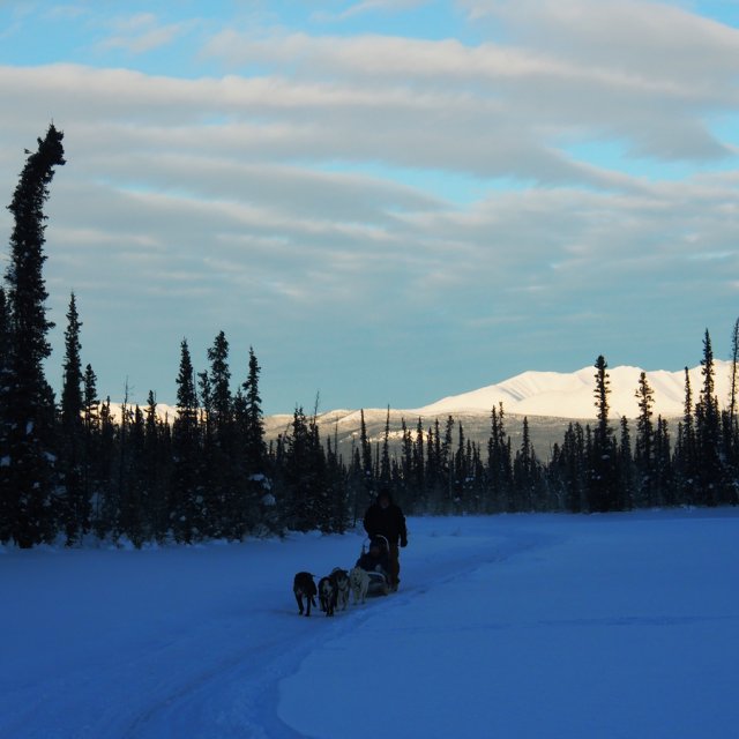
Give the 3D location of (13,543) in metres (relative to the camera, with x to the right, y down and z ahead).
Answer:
(-10.60, 5.17, 27.33)

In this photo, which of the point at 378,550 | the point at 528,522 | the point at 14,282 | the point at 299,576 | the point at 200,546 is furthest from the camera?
the point at 528,522

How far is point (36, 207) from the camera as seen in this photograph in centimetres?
2884

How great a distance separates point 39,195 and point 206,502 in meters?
14.0

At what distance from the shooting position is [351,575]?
54.3ft

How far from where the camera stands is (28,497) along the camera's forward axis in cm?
2658

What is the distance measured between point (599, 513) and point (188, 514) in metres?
48.6

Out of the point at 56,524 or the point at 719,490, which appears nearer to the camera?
the point at 56,524

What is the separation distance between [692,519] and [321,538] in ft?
83.3

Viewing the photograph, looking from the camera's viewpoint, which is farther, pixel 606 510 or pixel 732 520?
pixel 606 510

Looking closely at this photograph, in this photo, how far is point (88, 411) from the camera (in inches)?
2608

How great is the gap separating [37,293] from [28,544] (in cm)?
755

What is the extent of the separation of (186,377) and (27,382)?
1095 inches

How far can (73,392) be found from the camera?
59.0m

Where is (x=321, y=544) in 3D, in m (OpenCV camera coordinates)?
(-1.93, 7.03, 36.94)

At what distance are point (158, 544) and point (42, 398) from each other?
317 inches

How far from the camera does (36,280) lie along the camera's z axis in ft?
93.1

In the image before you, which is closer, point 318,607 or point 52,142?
point 318,607

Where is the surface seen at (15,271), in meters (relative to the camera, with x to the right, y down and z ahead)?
(-11.00, -3.03, 28.56)

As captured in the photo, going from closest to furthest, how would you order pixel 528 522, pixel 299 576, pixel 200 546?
pixel 299 576, pixel 200 546, pixel 528 522

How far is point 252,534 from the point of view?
3931cm

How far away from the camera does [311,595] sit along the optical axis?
49.1 ft

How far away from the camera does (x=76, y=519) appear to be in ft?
110
